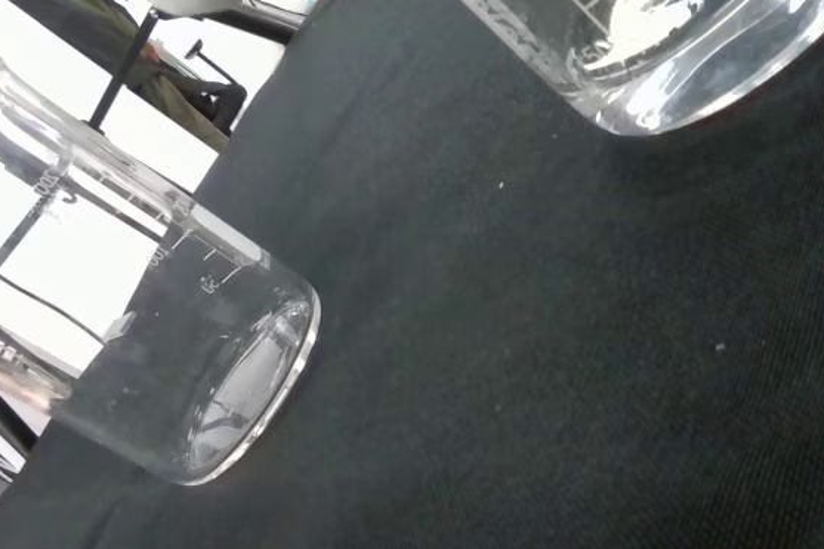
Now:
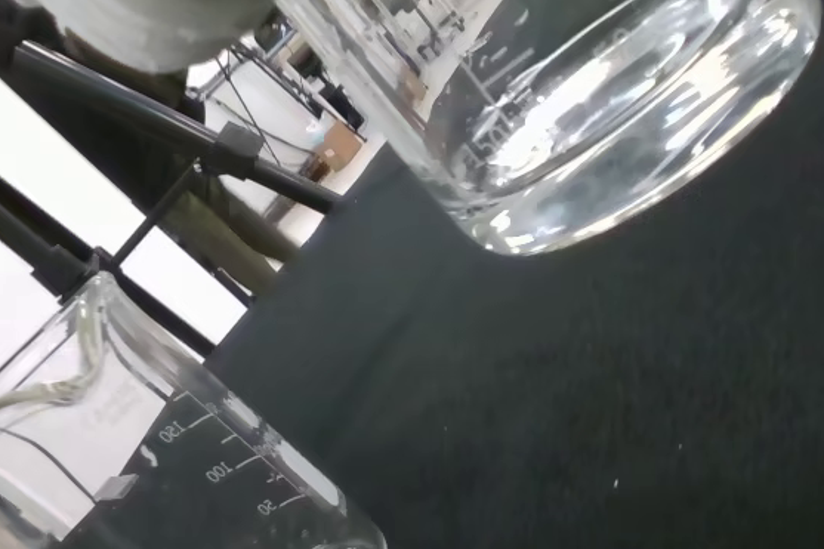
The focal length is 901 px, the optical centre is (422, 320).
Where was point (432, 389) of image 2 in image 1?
[366, 160]
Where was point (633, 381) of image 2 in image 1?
[528, 92]
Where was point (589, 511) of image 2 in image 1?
[480, 212]
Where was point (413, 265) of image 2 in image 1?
[358, 60]
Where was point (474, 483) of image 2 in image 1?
[392, 224]
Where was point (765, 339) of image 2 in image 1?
hidden
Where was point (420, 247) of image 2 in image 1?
[366, 43]
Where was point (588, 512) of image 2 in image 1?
[479, 214]
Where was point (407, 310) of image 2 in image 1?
[351, 101]
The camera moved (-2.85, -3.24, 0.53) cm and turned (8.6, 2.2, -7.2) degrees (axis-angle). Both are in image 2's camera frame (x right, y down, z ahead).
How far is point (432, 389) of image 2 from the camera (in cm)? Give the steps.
Match in image 1: (366, 160)
Lens distortion: small
With the camera's turn undone = (366, 160) rotated by (-8.6, -2.2, 7.2) degrees = (344, 288)
Disparity in y = 288 - 389 = -101 px
Pixels from centre = 288 - 320 = -32 px
Depth = (focal length · move down - pixels from centre · move ahead) / disparity = (901 · (-3.24) - (-32) · 0.53) / (-101) = (-2919.24 - (-16.96)) / (-101) = -2902.28 / (-101) = 28.7 cm
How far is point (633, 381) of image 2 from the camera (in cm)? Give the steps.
Match in image 1: (528, 92)
Lens distortion: small
With the camera's turn undone = (528, 92) rotated by (-8.6, -2.2, 7.2) degrees = (509, 244)
Disparity in y = 244 - 381 = -137 px
Pixels from centre = 244 - 320 = -76 px
Depth = (focal length · move down - pixels from centre · move ahead) / disparity = (901 · (-3.24) - (-76) · 0.53) / (-137) = (-2919.24 - (-40.28)) / (-137) = -2878.96 / (-137) = 21.0 cm
